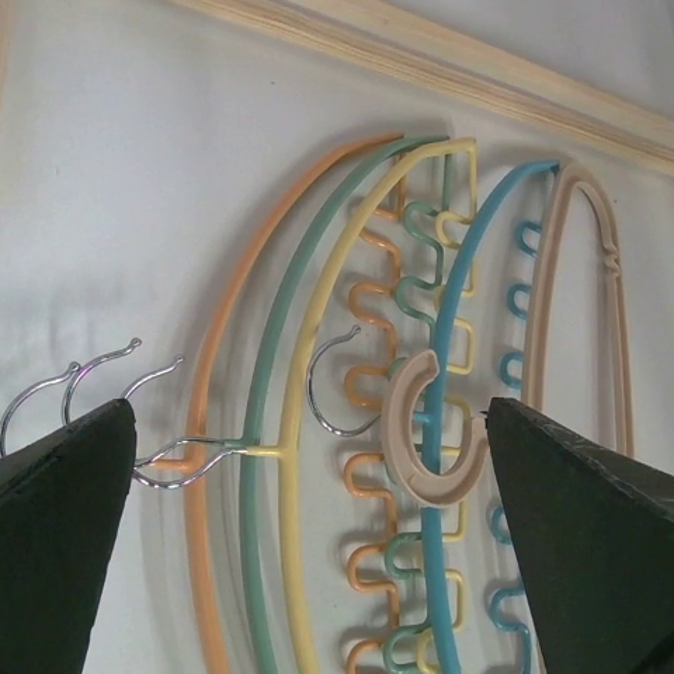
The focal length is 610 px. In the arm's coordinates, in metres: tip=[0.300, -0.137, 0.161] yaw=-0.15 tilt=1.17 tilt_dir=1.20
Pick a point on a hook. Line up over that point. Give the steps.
Hook: pixel (346, 337)
Where the gripper would land: (167, 446)
Error right in the image ≈ 0.083 m
Error up in the image ≈ 0.055 m
Image right, in the arm's axes = (cos(yaw), sin(yaw)) = (cos(-0.15), sin(-0.15)) = (0.989, -0.149)
Image up, in the arm's axes = (-sin(yaw), cos(yaw)) = (0.149, 0.989)
Move = error right · image right + error up · image up = 0.083 · (0.989, -0.149) + 0.055 · (0.149, 0.989) = (0.090, 0.042) m
Target = tip + move = (0.300, -0.137) + (0.090, 0.042) = (0.390, -0.095) m
Length of the move = √(0.090² + 0.042²) = 0.099 m
Lined up already (within 0.02 m)? 0.099 ≥ 0.02, so no
